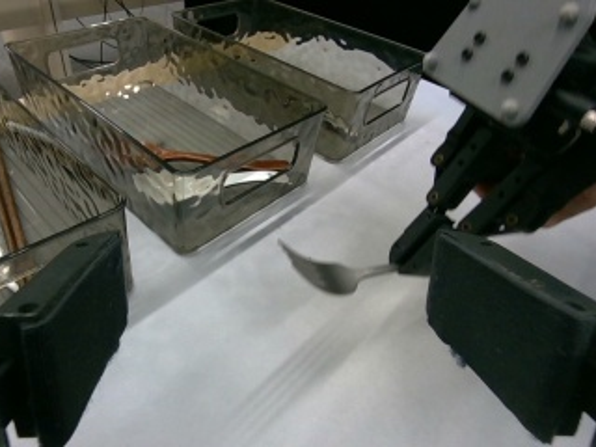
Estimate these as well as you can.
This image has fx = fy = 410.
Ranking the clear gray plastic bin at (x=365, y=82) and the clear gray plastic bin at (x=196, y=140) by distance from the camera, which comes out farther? The clear gray plastic bin at (x=365, y=82).
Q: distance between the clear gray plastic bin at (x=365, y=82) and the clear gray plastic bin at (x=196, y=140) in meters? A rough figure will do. 0.23 m.
